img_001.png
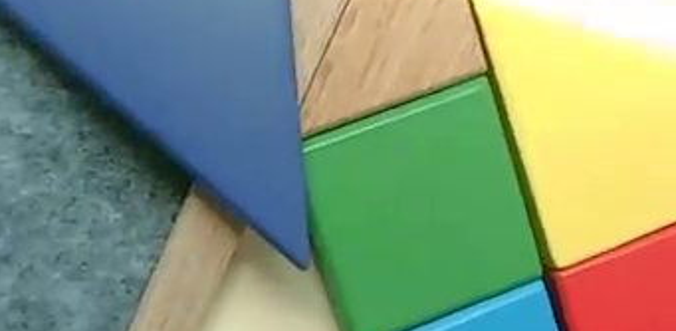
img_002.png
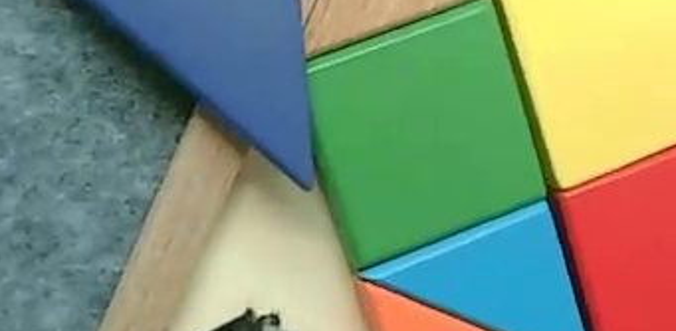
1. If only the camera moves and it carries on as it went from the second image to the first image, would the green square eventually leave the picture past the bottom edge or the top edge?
The bottom edge.
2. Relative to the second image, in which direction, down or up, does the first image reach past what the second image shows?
Up.
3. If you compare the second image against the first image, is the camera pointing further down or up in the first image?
Up.
